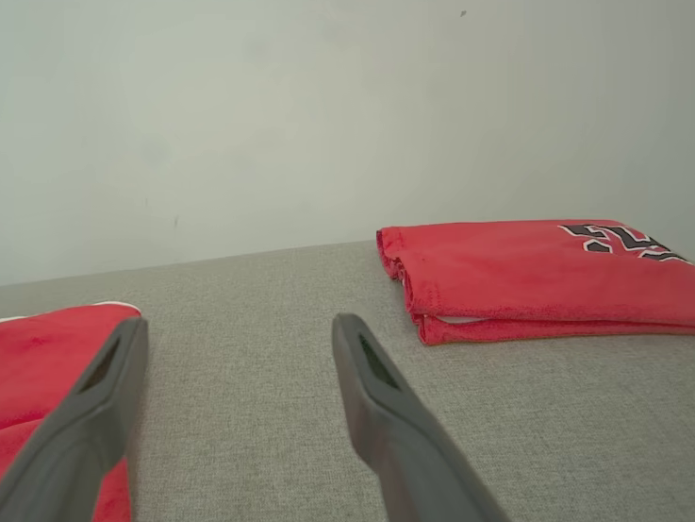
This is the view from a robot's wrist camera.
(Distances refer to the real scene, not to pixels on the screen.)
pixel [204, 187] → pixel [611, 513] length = 22 in
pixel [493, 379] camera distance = 11 in
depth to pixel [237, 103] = 23 in
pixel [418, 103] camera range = 24 in
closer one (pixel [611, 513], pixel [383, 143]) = Pixel [611, 513]
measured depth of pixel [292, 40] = 22 in
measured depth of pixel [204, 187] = 24 in
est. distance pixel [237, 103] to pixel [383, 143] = 8 in
